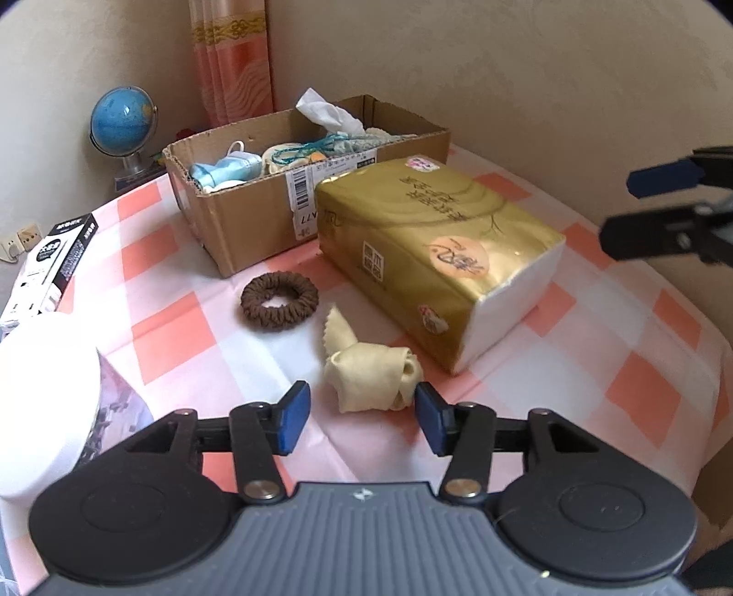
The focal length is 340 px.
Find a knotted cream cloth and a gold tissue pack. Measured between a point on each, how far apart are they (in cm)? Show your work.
Knotted cream cloth: pixel (372, 374), depth ≈ 14.2 cm
Gold tissue pack: pixel (435, 257), depth ≈ 15.3 cm
Offset in the image plane ≈ 5.9 cm
Depth offset = 15.3 − 14.2 = 1.1 cm
Straight-line distance = √(offset in the image plane² + depth offset²) = √(5.9² + 1.1²) = 6.0 cm
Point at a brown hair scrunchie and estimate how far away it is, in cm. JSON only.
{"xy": [280, 300], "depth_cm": 21.2}
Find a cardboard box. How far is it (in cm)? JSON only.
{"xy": [257, 220], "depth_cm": 21.2}
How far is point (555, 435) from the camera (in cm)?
7.9
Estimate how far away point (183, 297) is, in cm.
21.8
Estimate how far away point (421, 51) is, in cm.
36.3
